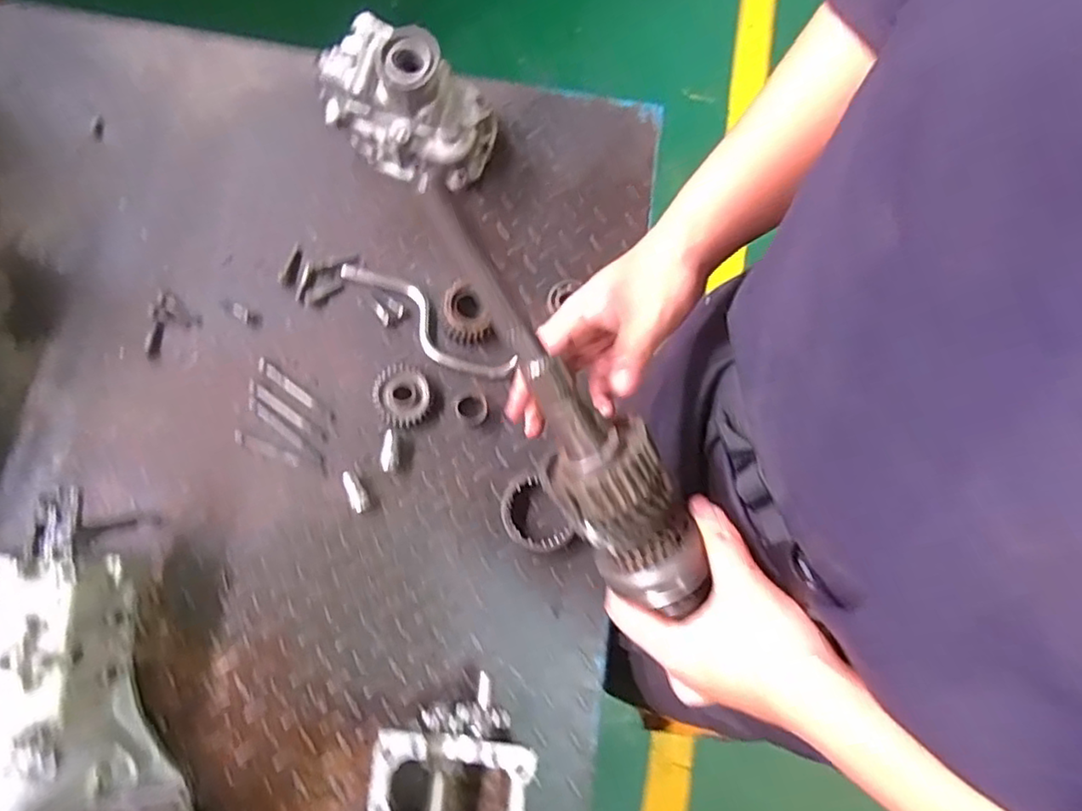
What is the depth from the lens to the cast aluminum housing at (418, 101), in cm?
74.5
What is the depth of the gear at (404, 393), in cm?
72.6
